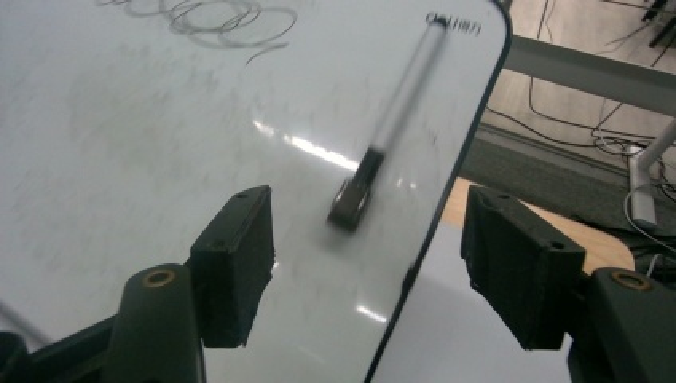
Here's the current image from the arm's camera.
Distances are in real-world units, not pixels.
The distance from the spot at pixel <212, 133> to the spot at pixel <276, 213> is 6.7 centimetres.
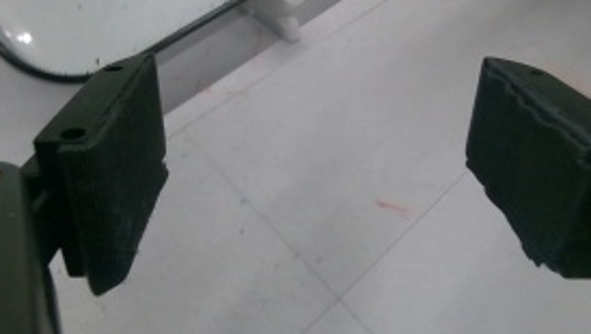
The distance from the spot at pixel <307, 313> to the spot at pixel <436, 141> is 9.3 centimetres.
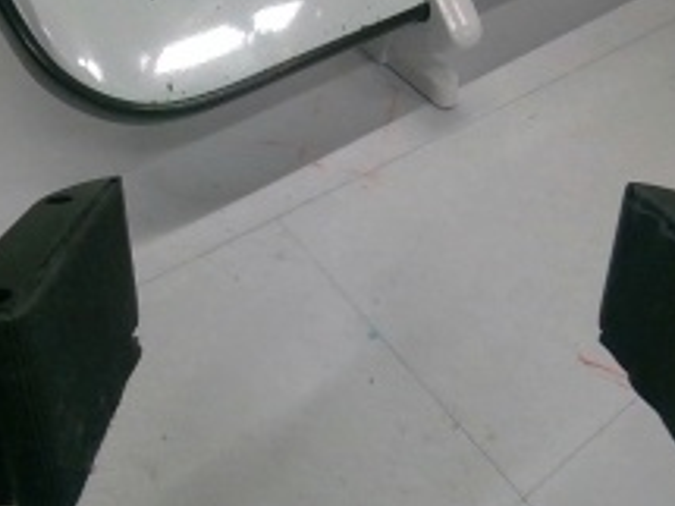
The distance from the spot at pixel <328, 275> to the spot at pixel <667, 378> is 9.7 centimetres.
